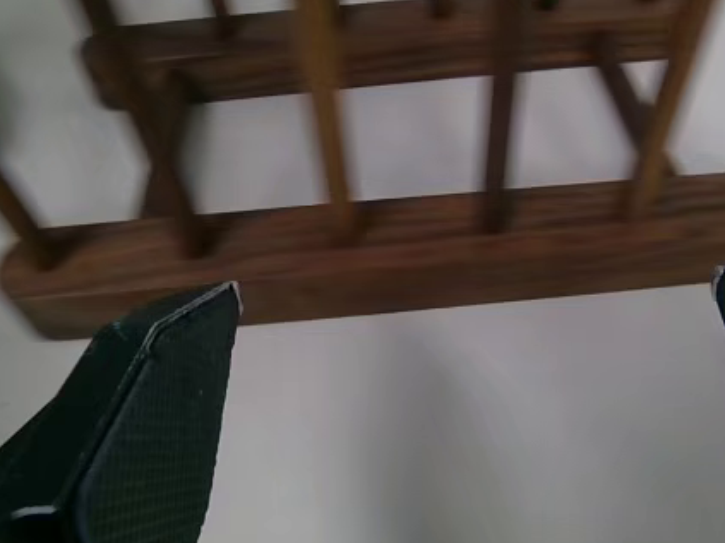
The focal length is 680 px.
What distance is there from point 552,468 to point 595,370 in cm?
2.9

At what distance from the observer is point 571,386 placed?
16.4 cm

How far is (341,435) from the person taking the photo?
0.161m

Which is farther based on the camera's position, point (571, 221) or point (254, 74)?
point (254, 74)

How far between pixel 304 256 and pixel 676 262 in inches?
3.70

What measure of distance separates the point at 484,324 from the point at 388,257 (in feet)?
0.112

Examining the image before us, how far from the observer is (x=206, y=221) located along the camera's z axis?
0.175 metres

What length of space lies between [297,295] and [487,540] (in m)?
0.071

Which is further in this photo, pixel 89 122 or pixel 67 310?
pixel 89 122

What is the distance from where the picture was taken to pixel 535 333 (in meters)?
0.175

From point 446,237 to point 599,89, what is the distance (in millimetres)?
103

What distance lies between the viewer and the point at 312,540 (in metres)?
0.146

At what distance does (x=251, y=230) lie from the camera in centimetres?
17.2

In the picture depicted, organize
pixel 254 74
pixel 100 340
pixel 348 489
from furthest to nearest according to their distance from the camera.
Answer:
pixel 254 74 > pixel 348 489 > pixel 100 340

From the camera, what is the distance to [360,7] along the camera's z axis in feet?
0.785

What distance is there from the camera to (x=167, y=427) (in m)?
0.076

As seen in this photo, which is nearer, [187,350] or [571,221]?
[187,350]

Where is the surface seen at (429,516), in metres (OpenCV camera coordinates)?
(0.015, 0.053, 0.147)

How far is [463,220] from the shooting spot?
168 mm

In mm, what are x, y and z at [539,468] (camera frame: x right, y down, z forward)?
(40, 45, 151)

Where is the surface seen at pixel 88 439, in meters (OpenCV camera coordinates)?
(-0.025, 0.015, 0.063)

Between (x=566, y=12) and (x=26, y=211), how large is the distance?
18.1cm

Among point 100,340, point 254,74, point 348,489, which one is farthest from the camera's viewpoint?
point 254,74
